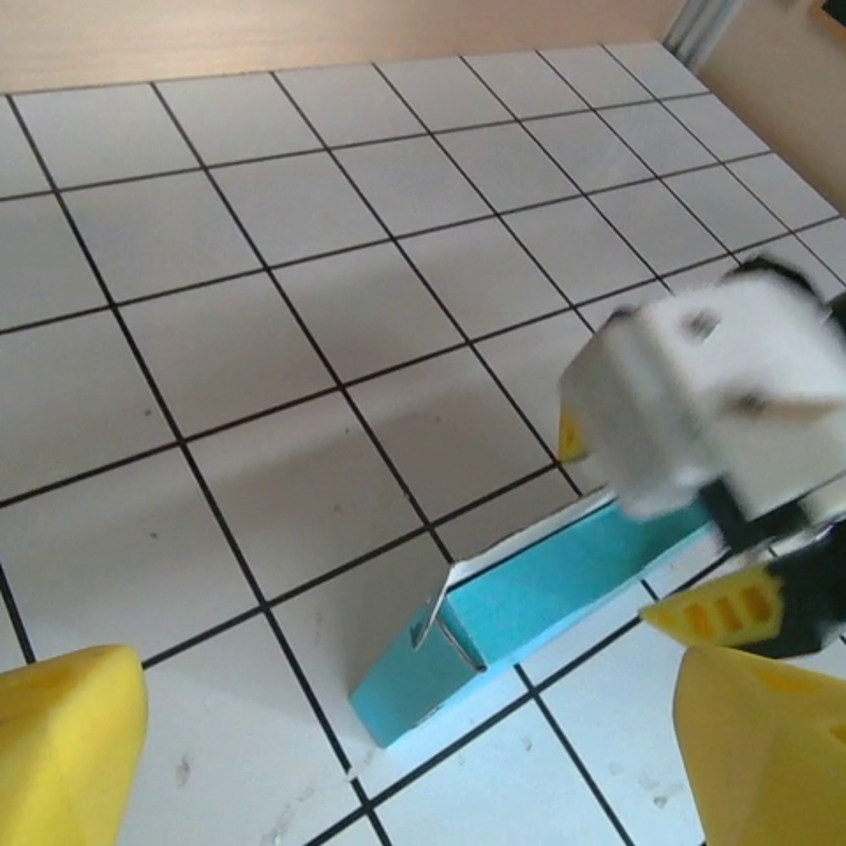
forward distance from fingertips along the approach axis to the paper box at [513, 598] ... 11.1cm.
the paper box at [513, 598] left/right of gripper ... Right.
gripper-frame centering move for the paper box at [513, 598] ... Right 3.6cm, then down 8.0cm.
